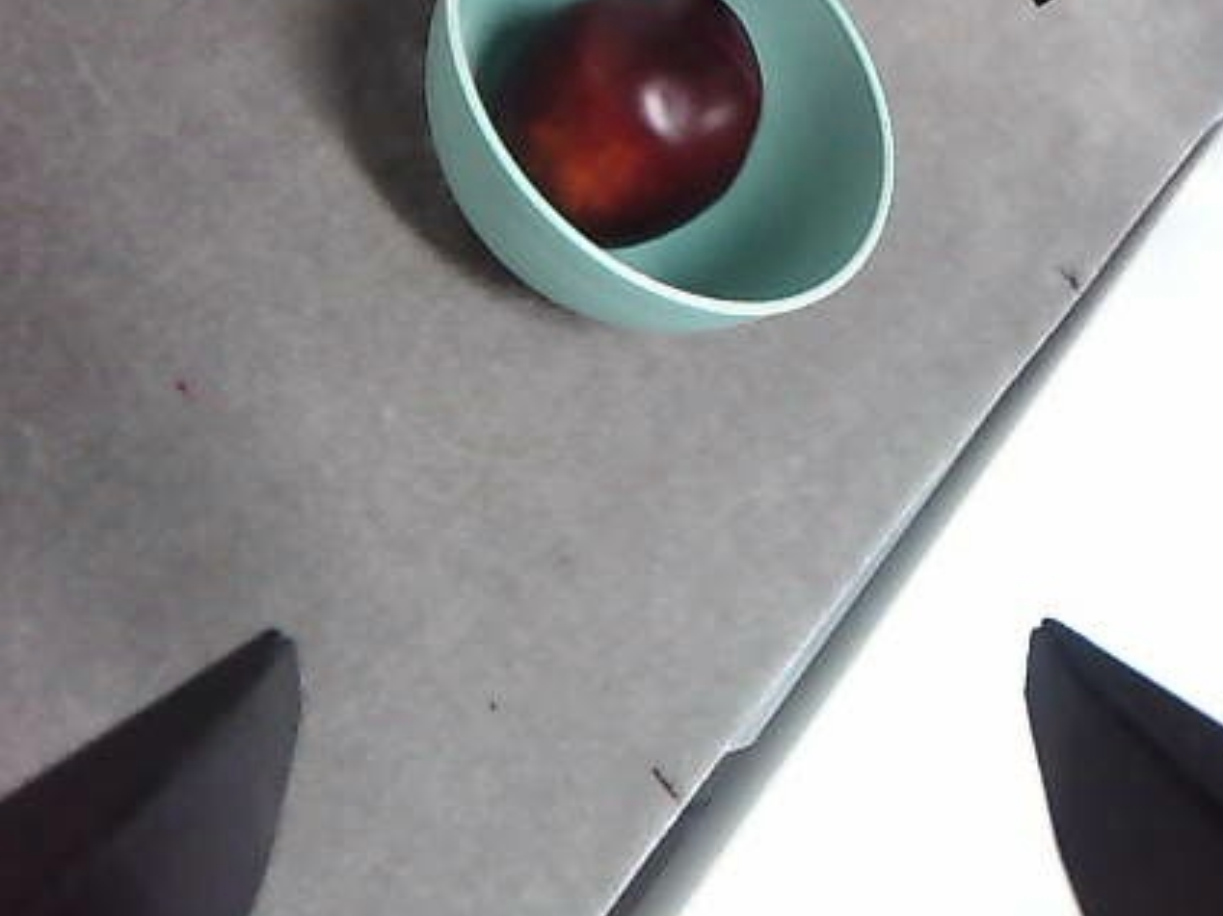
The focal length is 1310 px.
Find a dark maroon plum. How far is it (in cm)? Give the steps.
Pixel: (623, 111)
Opposite edges: (566, 7), (713, 204)
Size in pixels = √((713 − 566)² + (204 − 7)²) = 246 px
Physical size ≈ 5.8 cm
Depth = focal length × physical size / size in pixels = 1310 × 5.8 / 246 = 30.9 cm
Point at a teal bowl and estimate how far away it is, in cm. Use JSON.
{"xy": [834, 229], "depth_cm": 32.0}
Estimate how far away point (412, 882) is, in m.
0.274
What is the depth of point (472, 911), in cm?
27.8
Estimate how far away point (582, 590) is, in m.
0.313
